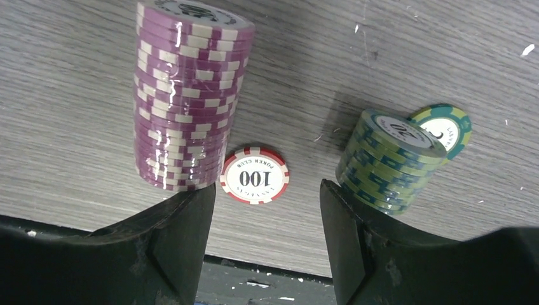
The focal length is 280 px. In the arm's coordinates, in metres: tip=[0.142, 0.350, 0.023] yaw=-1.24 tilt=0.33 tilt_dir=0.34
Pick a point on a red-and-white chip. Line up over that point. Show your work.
Red-and-white chip: at (255, 176)
Going straight down, the gripper lands at: (265, 174)
Offset right in the picture ≈ -0.006 m
Offset up in the picture ≈ -0.001 m
Picture right, in the arm's axes = (cos(yaw), sin(yaw)) = (cos(-1.24), sin(-1.24)) = (0.325, -0.946)
Picture up, in the arm's axes = (-sin(yaw), cos(yaw)) = (0.946, 0.325)
Move = offset right × picture right + offset up × picture up = -0.006 × (0.325, -0.946) + (-0.001) × (0.946, 0.325) = (-0.003, 0.005) m
New position = tip + move = (0.142, 0.350) + (-0.003, 0.005) = (0.139, 0.355) m
Distance to move = √((-0.003)² + 0.005²) = 0.006 m
Lined up to begin with (within 0.02 m)? 0.006 < 0.02, so yes
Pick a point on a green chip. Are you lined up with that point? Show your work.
Green chip: at (440, 119)
Going straight down, the gripper lands at: (265, 174)
Offset right in the picture ≈ 0.090 m
Offset up in the picture ≈ 0.035 m
Picture right, in the arm's axes = (cos(yaw), sin(yaw)) = (cos(-1.24), sin(-1.24)) = (0.325, -0.946)
Picture up, in the arm's axes = (-sin(yaw), cos(yaw)) = (0.946, 0.325)
Move = offset right × picture right + offset up × picture up = 0.090 × (0.325, -0.946) + 0.035 × (0.946, 0.325) = (0.062, -0.074) m
New position = tip + move = (0.142, 0.350) + (0.062, -0.074) = (0.204, 0.276) m
Distance to move = √(0.062² + (-0.074)²) = 0.097 m
Lined up (within 0.02 m)? 0.097 ≥ 0.02, so no
